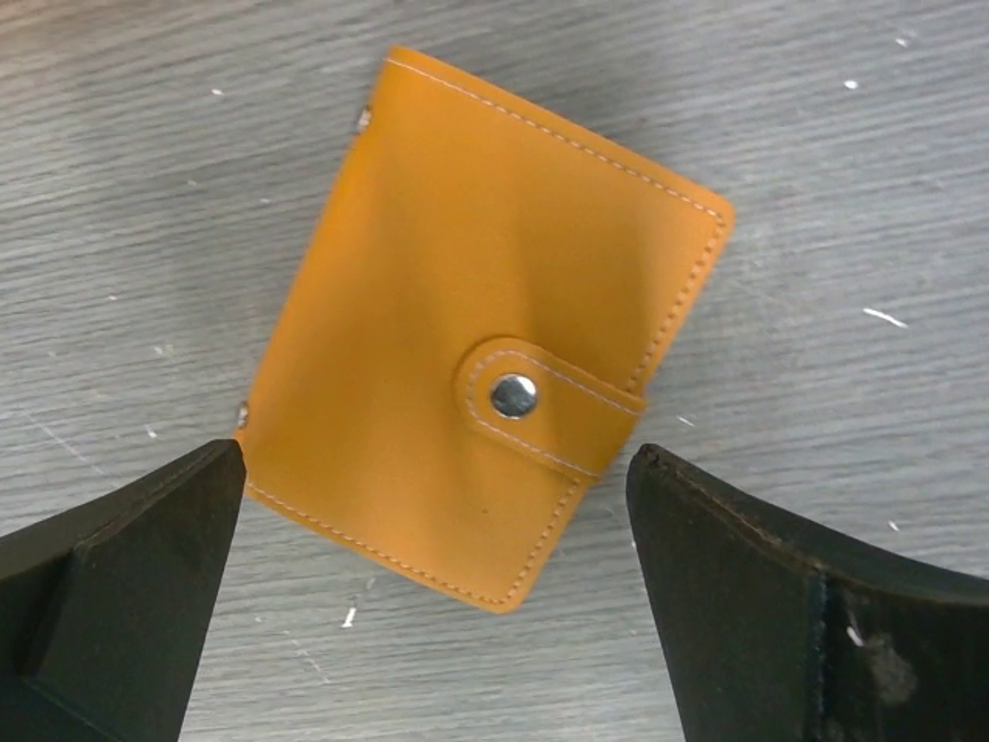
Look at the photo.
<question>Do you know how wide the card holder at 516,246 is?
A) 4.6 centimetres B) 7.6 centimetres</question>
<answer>B</answer>
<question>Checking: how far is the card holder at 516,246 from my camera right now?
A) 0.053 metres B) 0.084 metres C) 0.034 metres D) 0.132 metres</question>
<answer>D</answer>
